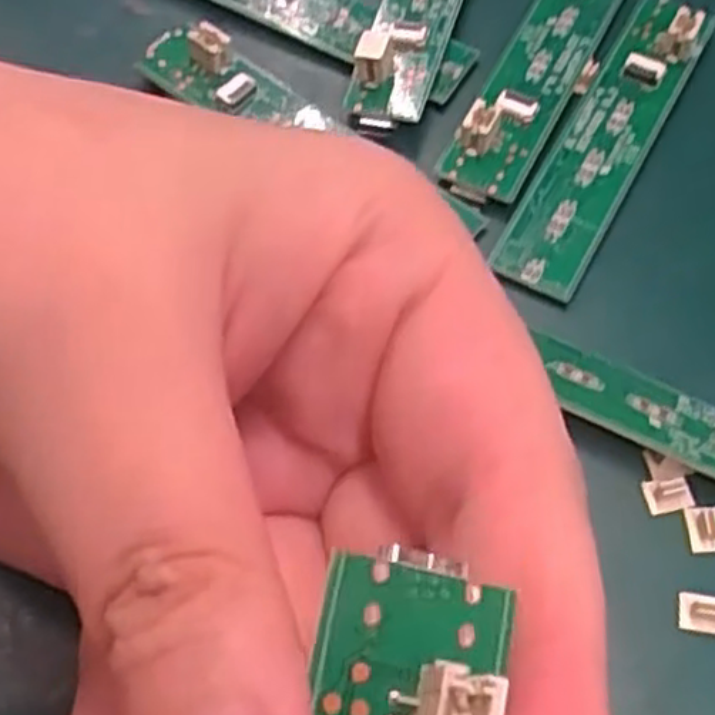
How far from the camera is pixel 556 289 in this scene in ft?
0.619

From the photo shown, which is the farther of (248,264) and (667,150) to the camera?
(667,150)

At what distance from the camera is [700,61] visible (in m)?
0.216

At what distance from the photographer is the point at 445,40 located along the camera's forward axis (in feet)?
0.704

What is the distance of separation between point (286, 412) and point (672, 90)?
13.8cm

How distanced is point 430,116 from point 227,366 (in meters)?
0.121

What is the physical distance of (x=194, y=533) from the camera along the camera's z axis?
0.280 ft

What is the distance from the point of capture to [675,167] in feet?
0.668

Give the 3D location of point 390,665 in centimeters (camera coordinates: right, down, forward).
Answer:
(0.3, 2.7, 8.5)

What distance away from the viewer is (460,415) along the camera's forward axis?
0.326 feet

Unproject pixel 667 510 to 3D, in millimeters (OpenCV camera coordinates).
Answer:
(53, 26, 169)

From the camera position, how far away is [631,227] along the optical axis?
196 mm

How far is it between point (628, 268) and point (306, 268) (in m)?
0.104

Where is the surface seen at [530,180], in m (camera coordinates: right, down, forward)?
(0.034, -0.035, 0.199)

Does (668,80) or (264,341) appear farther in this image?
(668,80)

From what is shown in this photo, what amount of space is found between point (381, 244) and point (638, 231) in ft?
0.348

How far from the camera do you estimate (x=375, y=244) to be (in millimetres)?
105

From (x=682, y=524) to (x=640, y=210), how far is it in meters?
0.065

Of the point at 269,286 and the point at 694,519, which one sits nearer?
the point at 269,286

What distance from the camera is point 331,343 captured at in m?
0.108

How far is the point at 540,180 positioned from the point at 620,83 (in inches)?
1.25

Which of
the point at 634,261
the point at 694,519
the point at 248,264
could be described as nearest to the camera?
the point at 248,264

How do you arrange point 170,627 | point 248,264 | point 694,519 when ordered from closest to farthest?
point 170,627 → point 248,264 → point 694,519
